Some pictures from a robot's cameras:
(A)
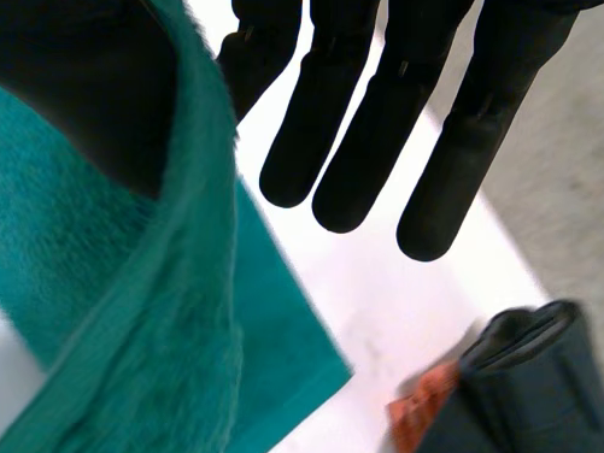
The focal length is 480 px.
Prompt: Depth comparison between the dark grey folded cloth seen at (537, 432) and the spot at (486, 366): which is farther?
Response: The spot at (486, 366).

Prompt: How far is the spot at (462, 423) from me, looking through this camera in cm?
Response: 30.1 centimeters.

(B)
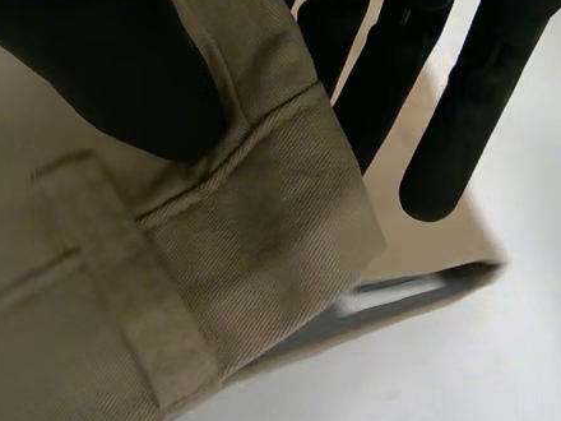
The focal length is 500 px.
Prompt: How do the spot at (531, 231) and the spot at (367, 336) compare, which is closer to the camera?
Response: The spot at (367, 336).

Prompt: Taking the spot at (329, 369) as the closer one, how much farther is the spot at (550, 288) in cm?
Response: 11.4 centimeters.

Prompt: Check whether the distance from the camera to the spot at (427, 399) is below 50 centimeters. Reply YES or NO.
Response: YES.

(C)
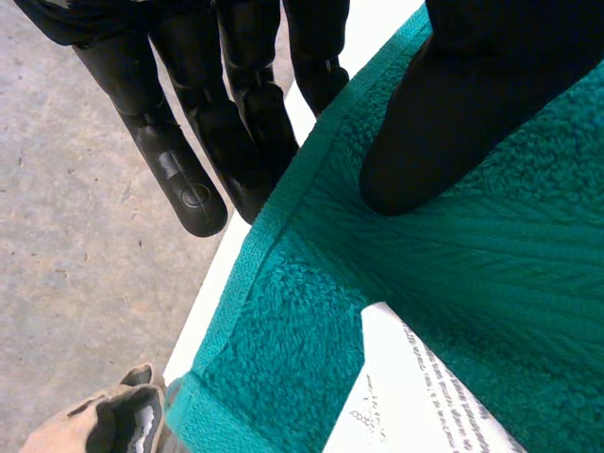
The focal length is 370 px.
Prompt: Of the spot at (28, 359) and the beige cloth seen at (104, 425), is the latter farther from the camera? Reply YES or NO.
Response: NO.

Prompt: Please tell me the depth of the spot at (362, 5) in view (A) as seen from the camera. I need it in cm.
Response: 12.5 centimeters.

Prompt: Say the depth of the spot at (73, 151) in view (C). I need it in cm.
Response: 45.9 centimeters.

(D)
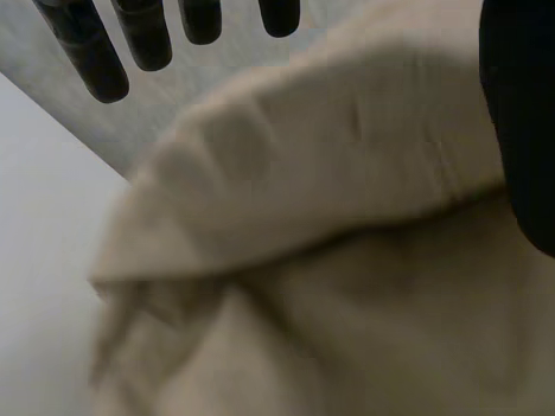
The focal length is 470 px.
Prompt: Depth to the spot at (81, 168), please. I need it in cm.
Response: 45.1 centimeters.

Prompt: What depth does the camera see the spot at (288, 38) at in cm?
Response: 49.4 centimeters.

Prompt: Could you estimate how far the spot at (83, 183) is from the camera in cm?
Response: 43.9 centimeters.

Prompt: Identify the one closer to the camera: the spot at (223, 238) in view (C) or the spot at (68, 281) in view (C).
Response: The spot at (68, 281) in view (C).

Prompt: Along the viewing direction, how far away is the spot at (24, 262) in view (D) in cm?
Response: 36.8 centimeters.

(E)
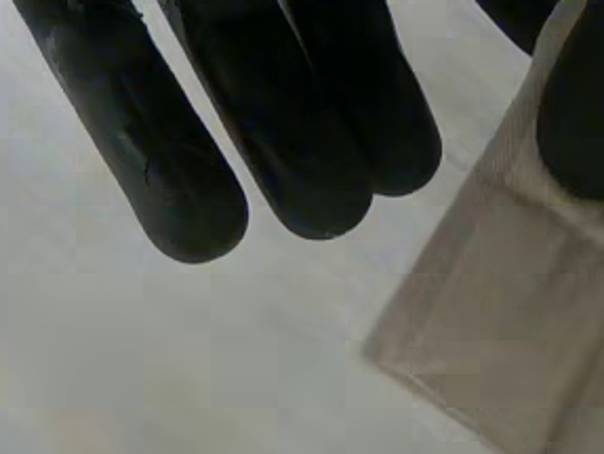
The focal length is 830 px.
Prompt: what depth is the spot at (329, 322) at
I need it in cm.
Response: 53.0 centimeters.

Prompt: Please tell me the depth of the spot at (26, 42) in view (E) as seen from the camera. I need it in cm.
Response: 58.9 centimeters.

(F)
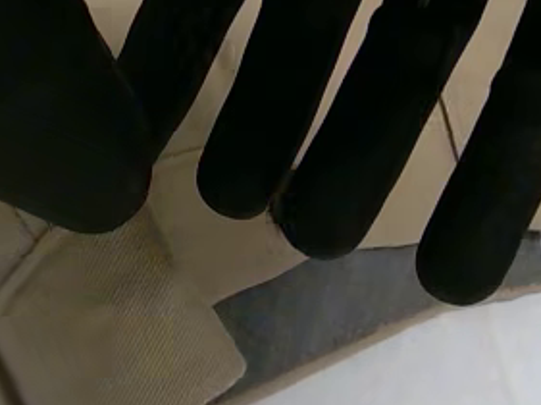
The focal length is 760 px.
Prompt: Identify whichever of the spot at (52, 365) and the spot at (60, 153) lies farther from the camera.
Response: The spot at (52, 365).

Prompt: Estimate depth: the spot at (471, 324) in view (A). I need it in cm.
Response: 50.8 centimeters.

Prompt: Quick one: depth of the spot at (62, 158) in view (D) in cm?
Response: 44.1 centimeters.

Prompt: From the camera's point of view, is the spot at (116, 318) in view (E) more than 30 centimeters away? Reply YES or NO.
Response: YES.

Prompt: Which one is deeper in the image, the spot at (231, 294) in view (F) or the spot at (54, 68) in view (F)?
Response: The spot at (231, 294) in view (F).

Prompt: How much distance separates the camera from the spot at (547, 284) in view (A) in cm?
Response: 67.9 centimeters.

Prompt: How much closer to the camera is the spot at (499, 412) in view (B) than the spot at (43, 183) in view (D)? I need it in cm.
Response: 15.6 centimeters.

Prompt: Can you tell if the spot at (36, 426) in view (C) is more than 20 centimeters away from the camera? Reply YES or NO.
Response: YES.

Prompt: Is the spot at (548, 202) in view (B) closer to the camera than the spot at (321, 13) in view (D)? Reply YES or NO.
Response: YES.

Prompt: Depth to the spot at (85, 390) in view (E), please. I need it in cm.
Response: 53.1 centimeters.

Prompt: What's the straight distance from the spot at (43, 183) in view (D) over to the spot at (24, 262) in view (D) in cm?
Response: 7.8 centimeters.

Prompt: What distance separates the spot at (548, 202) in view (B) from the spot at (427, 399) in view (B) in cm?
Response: 21.3 centimeters.

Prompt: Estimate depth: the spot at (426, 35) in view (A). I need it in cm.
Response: 12.3 centimeters.

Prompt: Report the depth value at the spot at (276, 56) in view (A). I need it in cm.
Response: 13.5 centimeters.

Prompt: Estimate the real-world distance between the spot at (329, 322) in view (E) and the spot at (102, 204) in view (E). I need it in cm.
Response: 16.7 centimeters.

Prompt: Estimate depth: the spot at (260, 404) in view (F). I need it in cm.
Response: 20.7 centimeters.

